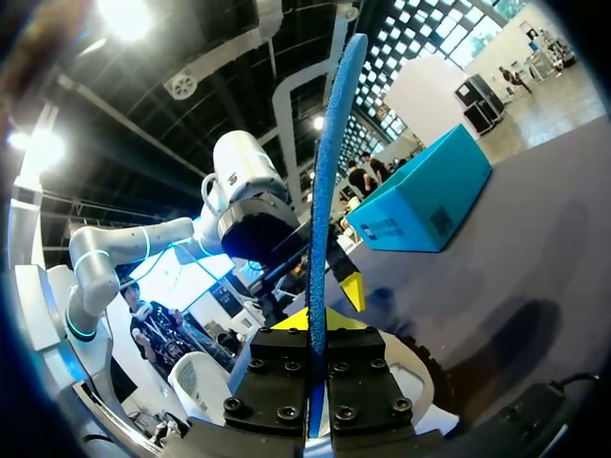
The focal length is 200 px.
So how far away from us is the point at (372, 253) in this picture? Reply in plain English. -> It's about 62 cm away.
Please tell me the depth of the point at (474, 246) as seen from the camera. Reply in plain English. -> It's roughly 24 cm from the lens.
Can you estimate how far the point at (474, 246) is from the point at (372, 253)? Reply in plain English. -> Best guess: 39 cm.
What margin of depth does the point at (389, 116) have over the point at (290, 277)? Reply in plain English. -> Estimated 304 cm.
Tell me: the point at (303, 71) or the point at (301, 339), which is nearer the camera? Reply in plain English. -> It's the point at (301, 339).
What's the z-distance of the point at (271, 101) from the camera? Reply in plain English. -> Close to 494 cm.
